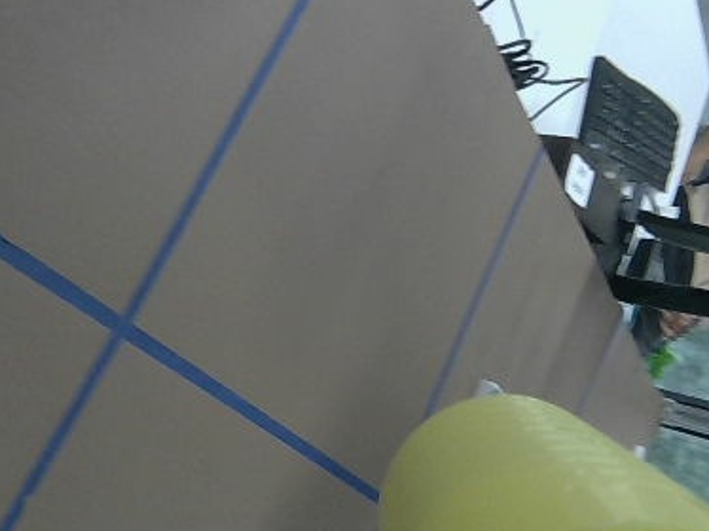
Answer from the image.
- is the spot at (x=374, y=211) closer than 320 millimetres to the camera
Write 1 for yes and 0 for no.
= 0
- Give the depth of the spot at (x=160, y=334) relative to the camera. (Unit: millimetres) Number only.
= 526
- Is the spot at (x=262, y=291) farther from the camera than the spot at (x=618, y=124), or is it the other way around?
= spot at (x=618, y=124)
